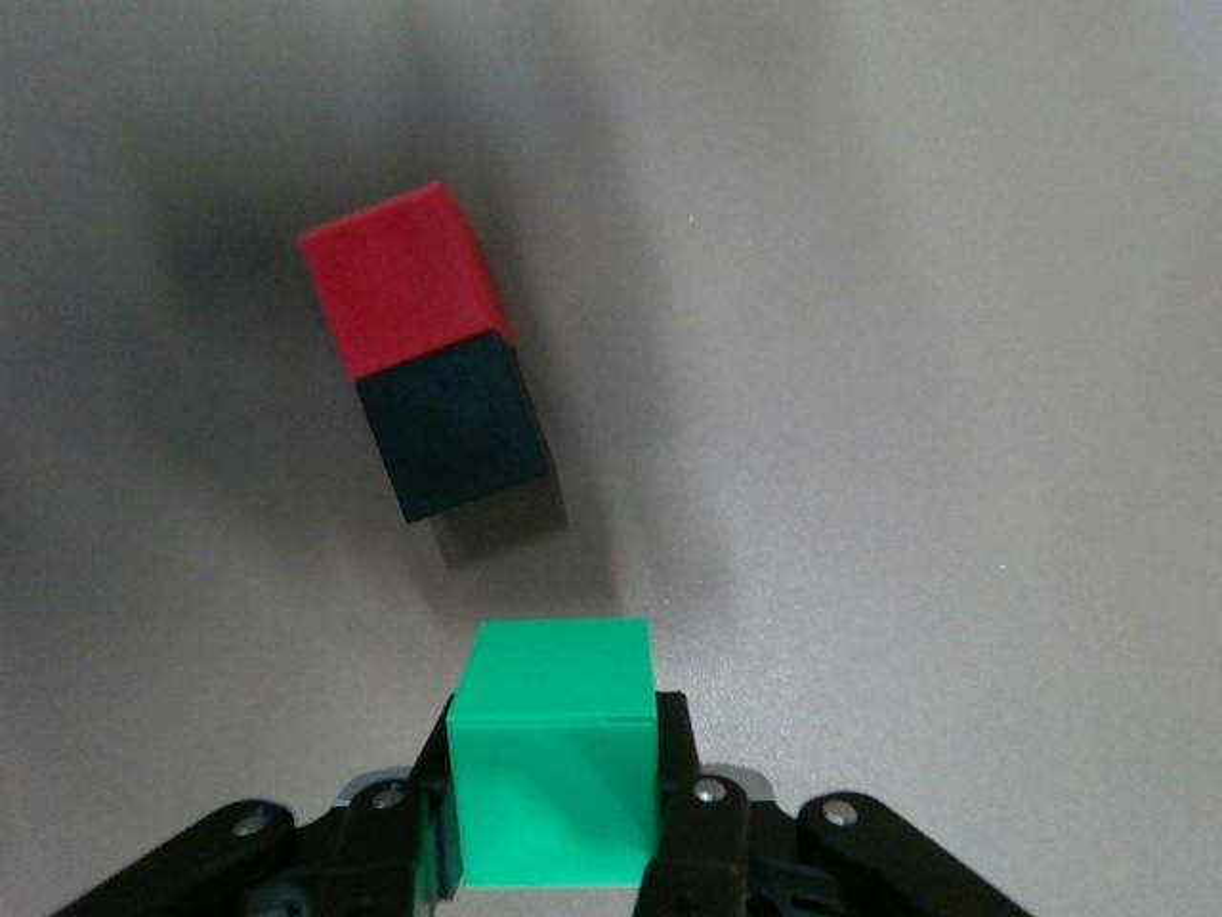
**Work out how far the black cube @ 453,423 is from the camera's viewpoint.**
16.3 cm.

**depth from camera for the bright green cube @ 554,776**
12.0 cm.

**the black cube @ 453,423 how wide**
3.6 cm.

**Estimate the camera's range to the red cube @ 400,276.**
16.2 cm.

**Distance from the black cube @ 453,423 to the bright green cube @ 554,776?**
7.8 cm.

